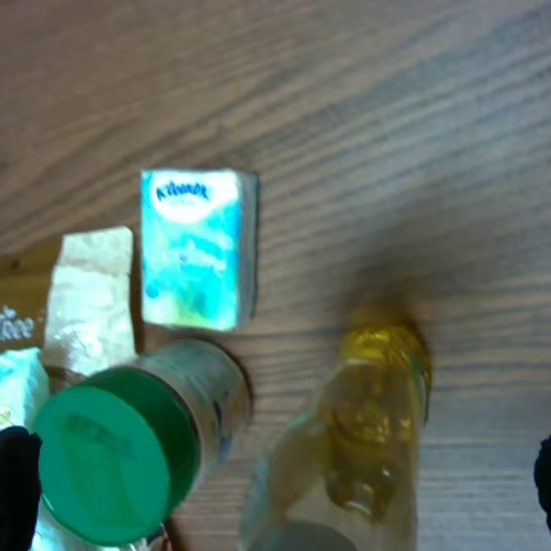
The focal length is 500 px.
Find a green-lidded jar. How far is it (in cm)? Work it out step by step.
Location: (138, 429)
Edge pixels: (86, 379), (192, 489)
Apparent size = sqrt((192 - 86)**2 + (489 - 379)**2) = 153 px
True size ~ 6.0 cm
Depth = focal length * true size / apparent size = 500 * 6.0 / 153 = 19.6 cm
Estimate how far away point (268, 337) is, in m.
0.256
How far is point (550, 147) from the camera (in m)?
0.211
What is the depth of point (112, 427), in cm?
18.8
